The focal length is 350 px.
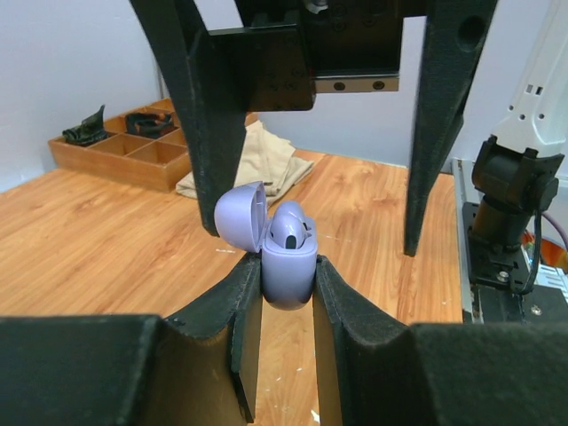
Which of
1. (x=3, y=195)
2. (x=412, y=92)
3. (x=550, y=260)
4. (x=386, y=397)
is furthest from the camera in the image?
(x=412, y=92)

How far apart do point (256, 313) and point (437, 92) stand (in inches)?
3.79

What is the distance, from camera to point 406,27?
66.6cm

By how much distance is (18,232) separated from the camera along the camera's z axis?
47.5 centimetres

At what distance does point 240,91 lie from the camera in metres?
0.182

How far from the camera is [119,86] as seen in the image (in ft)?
2.551

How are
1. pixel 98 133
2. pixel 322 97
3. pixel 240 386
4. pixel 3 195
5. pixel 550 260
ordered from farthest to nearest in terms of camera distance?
pixel 322 97 → pixel 98 133 → pixel 3 195 → pixel 550 260 → pixel 240 386

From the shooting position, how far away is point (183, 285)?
40.4 cm

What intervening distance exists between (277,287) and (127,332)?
0.088 meters

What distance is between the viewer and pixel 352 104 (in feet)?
2.519

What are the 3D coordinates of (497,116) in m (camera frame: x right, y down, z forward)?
(0.418, -0.200, 0.690)

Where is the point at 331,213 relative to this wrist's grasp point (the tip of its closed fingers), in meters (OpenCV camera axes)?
(0.067, -0.023, 0.398)

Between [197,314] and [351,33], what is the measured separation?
0.139 m

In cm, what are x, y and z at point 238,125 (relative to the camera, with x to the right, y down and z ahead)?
(-2.7, -4.8, 18.3)

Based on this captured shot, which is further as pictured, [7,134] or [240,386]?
[7,134]

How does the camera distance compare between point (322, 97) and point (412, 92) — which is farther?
point (322, 97)

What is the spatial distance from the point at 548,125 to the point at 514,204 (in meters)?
0.094

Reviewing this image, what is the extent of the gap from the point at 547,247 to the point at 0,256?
0.737m

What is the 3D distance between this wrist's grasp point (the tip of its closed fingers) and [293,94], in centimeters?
8.7

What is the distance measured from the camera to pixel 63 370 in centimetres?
3.1

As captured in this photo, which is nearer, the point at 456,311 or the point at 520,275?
the point at 456,311

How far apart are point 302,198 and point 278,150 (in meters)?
0.124

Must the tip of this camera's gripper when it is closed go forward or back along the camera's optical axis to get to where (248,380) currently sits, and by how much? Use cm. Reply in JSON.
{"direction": "back", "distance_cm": 5.1}

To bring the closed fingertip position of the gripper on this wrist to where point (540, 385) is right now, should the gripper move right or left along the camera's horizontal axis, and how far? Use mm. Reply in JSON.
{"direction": "right", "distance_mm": 22}

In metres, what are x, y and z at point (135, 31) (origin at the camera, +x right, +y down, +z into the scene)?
(-0.353, -0.423, 0.785)

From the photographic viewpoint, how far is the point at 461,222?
0.537 meters

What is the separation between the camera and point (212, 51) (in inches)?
5.92
